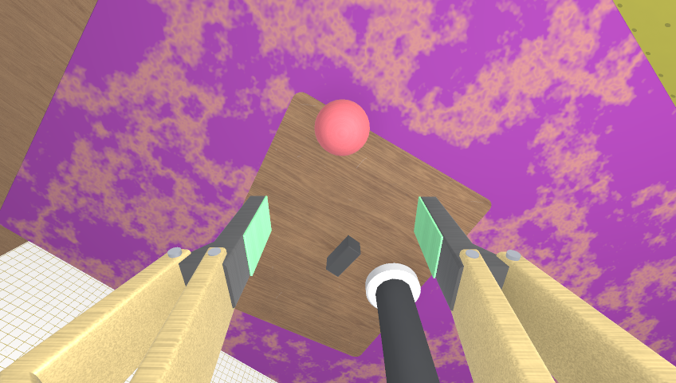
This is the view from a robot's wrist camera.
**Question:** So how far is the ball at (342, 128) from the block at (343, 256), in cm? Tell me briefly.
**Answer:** distance from the ball at (342, 128) to the block at (343, 256) is roughly 20.0 centimetres

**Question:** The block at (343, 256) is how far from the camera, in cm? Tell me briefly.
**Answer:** The distance between the lens and the block at (343, 256) is 40.9 centimetres.

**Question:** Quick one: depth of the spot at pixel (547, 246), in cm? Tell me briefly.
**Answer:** The depth of the spot at pixel (547, 246) is 43.3 centimetres.

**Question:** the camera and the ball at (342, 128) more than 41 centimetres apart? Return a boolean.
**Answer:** false

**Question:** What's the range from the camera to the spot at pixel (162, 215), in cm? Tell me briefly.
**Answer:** The spot at pixel (162, 215) appears at a camera distance of 42.4 centimetres.

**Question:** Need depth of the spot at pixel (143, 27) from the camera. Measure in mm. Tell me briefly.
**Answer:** The distance from the camera to the spot at pixel (143, 27) is 323 millimetres.

